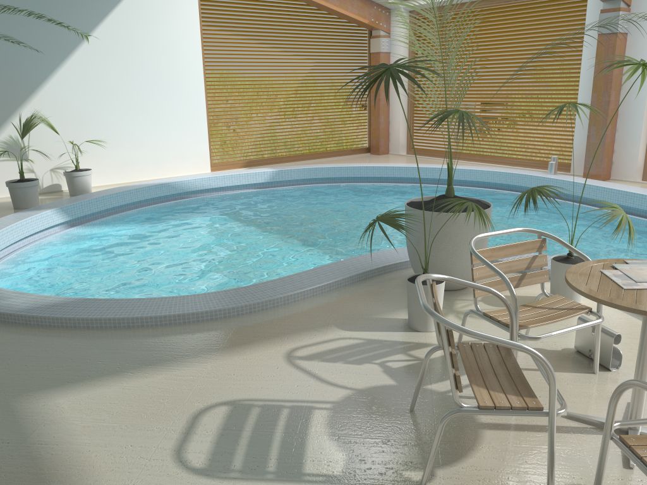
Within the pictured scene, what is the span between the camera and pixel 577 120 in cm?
917

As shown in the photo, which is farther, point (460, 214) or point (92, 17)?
point (92, 17)

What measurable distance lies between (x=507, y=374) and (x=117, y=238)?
5.79 metres

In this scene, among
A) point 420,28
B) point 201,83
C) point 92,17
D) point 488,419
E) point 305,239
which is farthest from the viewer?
point 201,83

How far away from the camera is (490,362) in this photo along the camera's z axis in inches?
97.5

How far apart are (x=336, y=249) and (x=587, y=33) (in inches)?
227

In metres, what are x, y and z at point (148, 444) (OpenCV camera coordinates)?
(-0.79, 0.91, 2.54)

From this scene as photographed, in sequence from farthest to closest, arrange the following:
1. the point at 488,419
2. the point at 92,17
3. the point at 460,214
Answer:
the point at 92,17, the point at 460,214, the point at 488,419

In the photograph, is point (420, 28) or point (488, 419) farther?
point (420, 28)

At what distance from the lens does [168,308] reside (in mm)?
3879

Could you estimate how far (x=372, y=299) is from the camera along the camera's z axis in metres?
4.18

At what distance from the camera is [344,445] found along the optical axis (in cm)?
250

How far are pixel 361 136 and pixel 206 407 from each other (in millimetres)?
15448

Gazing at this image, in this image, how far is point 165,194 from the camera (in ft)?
29.7

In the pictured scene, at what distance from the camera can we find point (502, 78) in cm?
1061

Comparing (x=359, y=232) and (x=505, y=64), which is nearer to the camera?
(x=359, y=232)

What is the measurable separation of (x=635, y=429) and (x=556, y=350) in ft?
2.80

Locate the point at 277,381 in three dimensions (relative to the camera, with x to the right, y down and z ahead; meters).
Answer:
(-0.25, 0.76, 3.05)

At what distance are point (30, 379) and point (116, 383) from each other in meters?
0.50

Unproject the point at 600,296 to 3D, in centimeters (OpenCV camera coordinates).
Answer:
(110, 21, 222)

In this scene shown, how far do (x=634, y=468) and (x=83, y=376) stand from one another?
277 cm

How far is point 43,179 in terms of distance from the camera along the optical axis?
868cm

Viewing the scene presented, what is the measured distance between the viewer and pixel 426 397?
286 centimetres
